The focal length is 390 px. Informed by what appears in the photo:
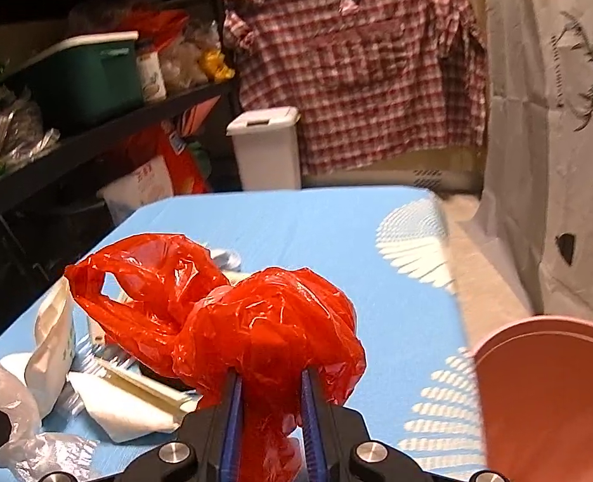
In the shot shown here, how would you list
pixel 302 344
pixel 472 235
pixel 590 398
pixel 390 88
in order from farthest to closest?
1. pixel 390 88
2. pixel 472 235
3. pixel 590 398
4. pixel 302 344

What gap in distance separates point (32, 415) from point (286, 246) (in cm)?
33.1

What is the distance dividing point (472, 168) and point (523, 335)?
1.083m

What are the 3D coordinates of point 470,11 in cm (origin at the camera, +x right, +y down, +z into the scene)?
(54.4, -72.3, 96.9)

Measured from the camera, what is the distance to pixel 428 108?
3.799 feet

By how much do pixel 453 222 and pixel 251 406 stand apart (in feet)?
3.846

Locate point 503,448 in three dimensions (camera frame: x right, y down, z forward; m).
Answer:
(0.269, 0.251, 0.391)

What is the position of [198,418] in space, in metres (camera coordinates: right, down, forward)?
(-0.024, 0.044, 0.088)

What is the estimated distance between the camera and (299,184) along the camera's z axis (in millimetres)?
1226

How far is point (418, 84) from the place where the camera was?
1139 millimetres

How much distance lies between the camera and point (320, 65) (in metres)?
1.166

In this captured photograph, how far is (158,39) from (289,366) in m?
0.947

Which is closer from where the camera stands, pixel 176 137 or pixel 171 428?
pixel 171 428

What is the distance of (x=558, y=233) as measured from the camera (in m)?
0.579

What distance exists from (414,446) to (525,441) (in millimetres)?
301

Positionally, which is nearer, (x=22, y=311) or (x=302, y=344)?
(x=302, y=344)

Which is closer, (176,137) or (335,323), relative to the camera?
(335,323)

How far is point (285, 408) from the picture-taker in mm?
116

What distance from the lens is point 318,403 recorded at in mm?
95

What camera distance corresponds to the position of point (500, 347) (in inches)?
13.25

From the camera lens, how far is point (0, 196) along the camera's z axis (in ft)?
1.198

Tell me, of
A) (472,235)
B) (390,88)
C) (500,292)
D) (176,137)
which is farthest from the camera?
(390,88)

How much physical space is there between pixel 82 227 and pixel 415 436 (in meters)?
0.663
